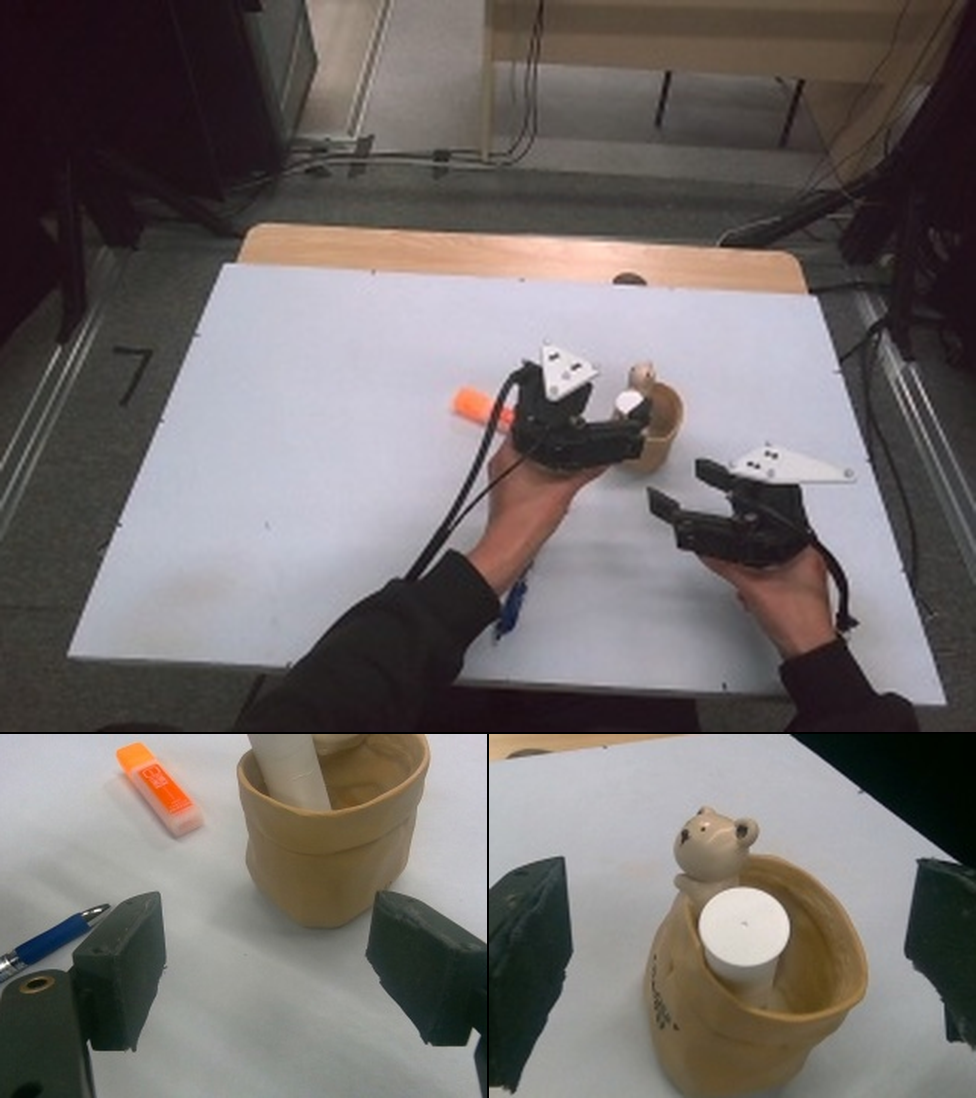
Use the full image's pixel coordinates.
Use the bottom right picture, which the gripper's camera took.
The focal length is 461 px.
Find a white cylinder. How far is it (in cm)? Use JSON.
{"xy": [743, 936], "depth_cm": 13.6}
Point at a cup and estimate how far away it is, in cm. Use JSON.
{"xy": [742, 1037], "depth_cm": 15.0}
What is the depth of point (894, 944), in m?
0.286
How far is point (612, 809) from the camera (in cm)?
32.2
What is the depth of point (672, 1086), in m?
0.195
